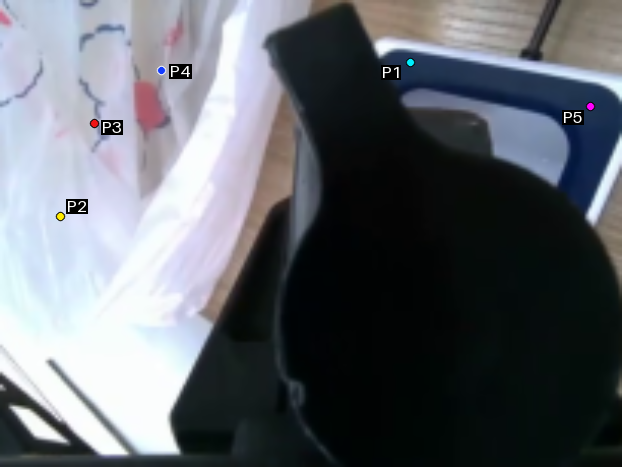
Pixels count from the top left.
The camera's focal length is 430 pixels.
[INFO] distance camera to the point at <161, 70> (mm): 301
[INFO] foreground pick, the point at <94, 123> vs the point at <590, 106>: point at <590, 106>
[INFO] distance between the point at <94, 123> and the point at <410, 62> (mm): 228
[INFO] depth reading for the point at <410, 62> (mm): 148
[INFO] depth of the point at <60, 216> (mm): 281
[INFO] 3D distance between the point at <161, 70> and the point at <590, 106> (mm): 270
